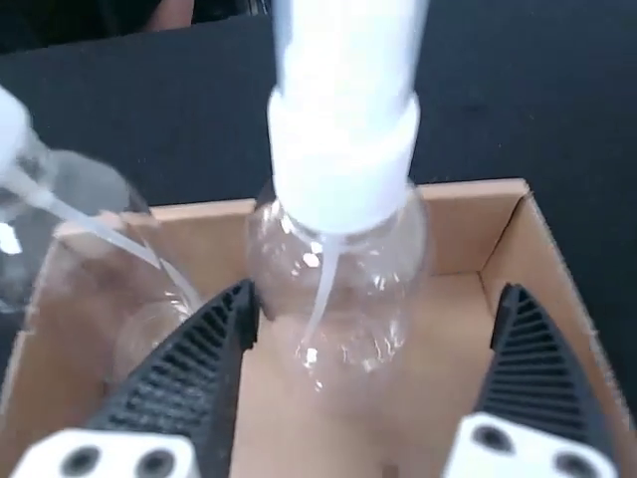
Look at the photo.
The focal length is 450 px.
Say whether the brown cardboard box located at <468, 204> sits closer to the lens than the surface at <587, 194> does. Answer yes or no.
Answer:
Yes
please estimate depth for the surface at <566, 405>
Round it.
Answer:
Roughly 8 centimetres.
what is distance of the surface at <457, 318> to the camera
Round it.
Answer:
It's roughly 17 centimetres from the lens.
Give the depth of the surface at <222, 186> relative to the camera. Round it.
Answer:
The surface at <222, 186> sits about 22 centimetres away.
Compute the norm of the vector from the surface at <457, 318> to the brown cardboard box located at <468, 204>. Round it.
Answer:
Around 5 centimetres, point to point.
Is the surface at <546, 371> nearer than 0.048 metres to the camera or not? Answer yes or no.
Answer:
No
